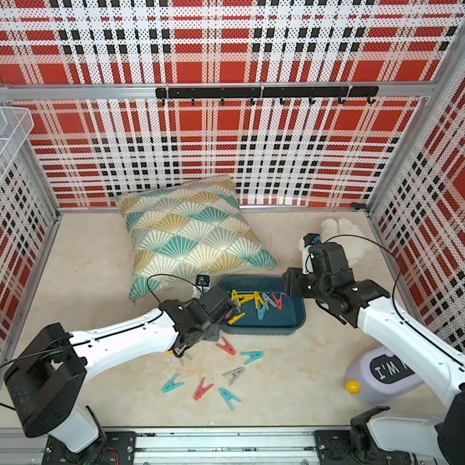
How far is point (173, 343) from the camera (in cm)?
58.0
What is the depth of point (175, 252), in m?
0.932
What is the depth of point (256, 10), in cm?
78.6
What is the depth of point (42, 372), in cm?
47.3
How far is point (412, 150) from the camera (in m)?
1.044
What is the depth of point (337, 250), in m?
0.640
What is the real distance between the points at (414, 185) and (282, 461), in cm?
87.4
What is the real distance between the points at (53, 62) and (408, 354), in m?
1.009
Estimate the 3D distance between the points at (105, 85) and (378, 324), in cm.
87.1
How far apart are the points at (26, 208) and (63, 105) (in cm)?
36.7
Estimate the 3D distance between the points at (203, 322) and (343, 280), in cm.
28.1
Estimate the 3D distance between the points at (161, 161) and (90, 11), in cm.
46.5
